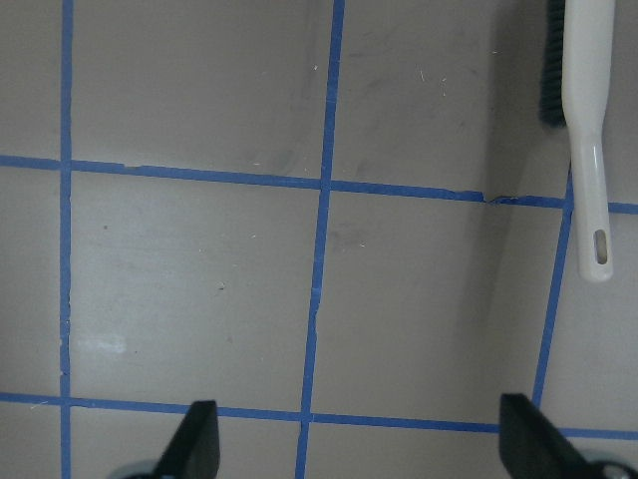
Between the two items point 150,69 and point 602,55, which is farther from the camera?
point 150,69

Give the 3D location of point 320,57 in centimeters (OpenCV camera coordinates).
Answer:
(0.0, -16.7, 42.0)

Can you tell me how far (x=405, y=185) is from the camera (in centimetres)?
44.1

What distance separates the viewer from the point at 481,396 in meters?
0.478

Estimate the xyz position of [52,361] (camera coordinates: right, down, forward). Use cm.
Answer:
(-26.9, 12.1, 46.2)

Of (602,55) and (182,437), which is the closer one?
(182,437)

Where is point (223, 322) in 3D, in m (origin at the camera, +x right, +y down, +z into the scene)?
(-0.096, 0.081, 0.459)

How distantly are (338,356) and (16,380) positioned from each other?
326mm

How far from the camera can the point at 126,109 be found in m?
0.423

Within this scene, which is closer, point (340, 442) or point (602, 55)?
point (602, 55)

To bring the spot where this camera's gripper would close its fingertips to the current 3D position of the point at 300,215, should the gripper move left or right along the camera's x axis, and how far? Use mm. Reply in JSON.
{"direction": "left", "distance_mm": 31}

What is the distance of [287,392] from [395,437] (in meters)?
0.123

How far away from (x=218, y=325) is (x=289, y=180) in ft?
0.526

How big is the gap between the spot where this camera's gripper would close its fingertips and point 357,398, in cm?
33.3

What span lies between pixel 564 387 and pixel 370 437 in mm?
208

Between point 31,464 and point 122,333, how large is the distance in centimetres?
17.9

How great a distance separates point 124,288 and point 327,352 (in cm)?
21.0

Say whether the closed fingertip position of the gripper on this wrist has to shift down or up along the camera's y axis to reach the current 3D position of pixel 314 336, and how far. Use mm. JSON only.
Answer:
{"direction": "down", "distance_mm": 38}

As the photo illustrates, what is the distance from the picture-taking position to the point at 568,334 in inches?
18.47

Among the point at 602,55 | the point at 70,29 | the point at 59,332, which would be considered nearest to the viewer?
the point at 602,55

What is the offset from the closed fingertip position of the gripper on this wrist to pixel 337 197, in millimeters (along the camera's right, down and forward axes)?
(4, -100, 281)

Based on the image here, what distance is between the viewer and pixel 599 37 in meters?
0.371

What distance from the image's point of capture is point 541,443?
0.117 m

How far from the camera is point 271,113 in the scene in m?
0.427

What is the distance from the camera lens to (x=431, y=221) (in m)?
0.447

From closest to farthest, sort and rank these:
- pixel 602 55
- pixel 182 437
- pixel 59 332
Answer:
pixel 182 437, pixel 602 55, pixel 59 332

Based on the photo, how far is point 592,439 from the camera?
489 mm
